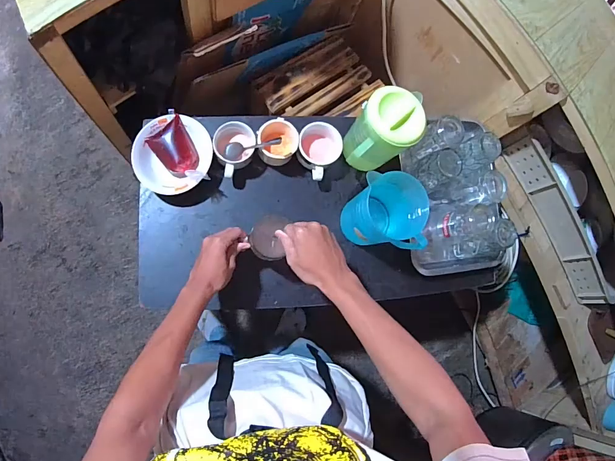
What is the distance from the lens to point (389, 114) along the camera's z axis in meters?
0.60

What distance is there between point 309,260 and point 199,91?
51.8cm

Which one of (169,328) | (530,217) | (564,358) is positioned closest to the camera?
(169,328)

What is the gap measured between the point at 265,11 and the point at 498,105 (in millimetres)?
597

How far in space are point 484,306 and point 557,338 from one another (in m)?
0.58

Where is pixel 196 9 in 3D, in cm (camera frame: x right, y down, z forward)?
(-20.8, -43.6, 62.9)

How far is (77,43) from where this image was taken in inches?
22.15

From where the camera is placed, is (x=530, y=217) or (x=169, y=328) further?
(x=530, y=217)

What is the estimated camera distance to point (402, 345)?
1.539 feet

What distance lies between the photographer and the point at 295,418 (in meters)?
0.44

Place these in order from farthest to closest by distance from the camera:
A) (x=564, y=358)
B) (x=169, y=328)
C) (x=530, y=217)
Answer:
1. (x=564, y=358)
2. (x=530, y=217)
3. (x=169, y=328)

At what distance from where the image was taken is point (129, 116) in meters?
0.80

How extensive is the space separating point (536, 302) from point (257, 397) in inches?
59.26

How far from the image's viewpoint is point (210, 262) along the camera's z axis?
22.94 inches

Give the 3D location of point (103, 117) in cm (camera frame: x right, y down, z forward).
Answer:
(-47.0, -25.8, 75.5)

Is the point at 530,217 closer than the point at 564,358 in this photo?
Yes

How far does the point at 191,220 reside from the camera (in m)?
0.72

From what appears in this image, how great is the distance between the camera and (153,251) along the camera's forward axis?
693 millimetres

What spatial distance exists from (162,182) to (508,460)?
27.77 inches

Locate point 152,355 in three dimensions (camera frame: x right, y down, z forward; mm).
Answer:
(-182, 157, 415)

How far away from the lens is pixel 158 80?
0.74m

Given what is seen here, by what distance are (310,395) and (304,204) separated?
0.41 metres
